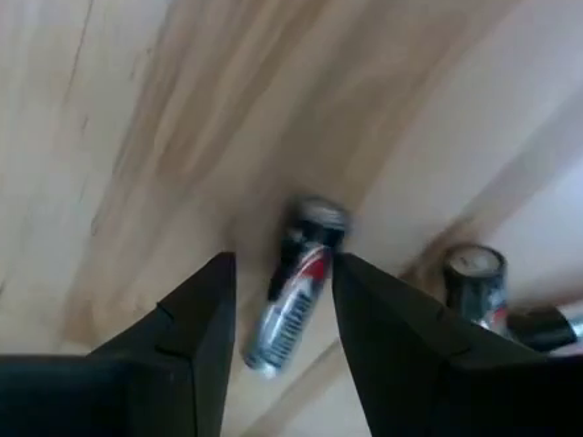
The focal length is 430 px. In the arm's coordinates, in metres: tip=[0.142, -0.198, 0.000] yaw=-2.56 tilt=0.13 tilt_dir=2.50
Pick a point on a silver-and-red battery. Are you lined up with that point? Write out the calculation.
Silver-and-red battery: pixel (315, 226)
Spot straight below the gripper: (282, 278)
Error right in the image ≈ 0.007 m
Error up in the image ≈ 0.016 m
Image right, in the arm's axes = (cos(yaw), sin(yaw)) = (cos(-2.56), sin(-2.56)) = (-0.836, -0.549)
Image up, in the arm's axes = (-sin(yaw), cos(yaw)) = (0.549, -0.836)
Move = error right × image right + error up × image up = 0.007 × (-0.836, -0.549) + 0.016 × (0.549, -0.836) = (0.003, -0.017) m
New position = tip + move = (0.142, -0.198) + (0.003, -0.017) = (0.145, -0.215) m
Length of the move = √(0.003² + (-0.017)²) = 0.017 m
Lined up (within 0.02 m)? 0.017 < 0.02, so yes
